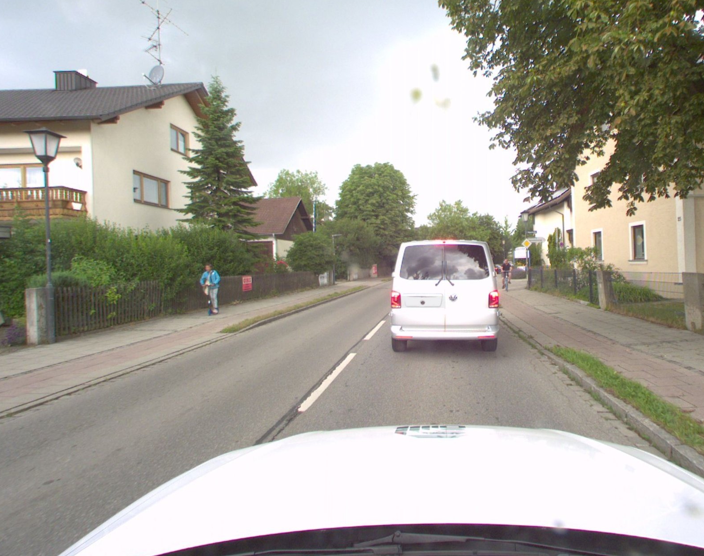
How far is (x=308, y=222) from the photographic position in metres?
51.7

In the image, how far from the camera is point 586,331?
839cm

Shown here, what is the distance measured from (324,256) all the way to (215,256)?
1128cm

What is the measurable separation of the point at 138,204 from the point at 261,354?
14.3 meters

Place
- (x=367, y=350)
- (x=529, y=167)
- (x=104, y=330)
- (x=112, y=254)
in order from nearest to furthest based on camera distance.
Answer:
1. (x=367, y=350)
2. (x=529, y=167)
3. (x=104, y=330)
4. (x=112, y=254)

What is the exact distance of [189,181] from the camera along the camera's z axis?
77.1 ft

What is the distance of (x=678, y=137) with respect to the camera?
4933mm

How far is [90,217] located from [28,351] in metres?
9.43

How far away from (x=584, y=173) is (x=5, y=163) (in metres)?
24.6

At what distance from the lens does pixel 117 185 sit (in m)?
18.5

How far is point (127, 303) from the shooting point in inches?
487

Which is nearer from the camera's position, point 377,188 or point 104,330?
point 104,330

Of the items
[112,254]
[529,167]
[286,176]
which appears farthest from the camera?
[286,176]

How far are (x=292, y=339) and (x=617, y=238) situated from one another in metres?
15.1

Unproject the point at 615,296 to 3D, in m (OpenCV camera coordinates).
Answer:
(8.41, 0.61, 12.52)

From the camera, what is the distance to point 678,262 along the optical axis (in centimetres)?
1297

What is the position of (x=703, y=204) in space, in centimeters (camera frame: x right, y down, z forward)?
(1156, -236, 1235)

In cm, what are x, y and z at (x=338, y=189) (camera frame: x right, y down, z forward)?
(-132, -1139, 5635)

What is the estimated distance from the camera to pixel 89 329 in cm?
1090

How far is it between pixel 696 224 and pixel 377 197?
41.5 m

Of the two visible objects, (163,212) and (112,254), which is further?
(163,212)

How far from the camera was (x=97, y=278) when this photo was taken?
1170 cm

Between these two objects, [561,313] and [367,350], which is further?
[561,313]
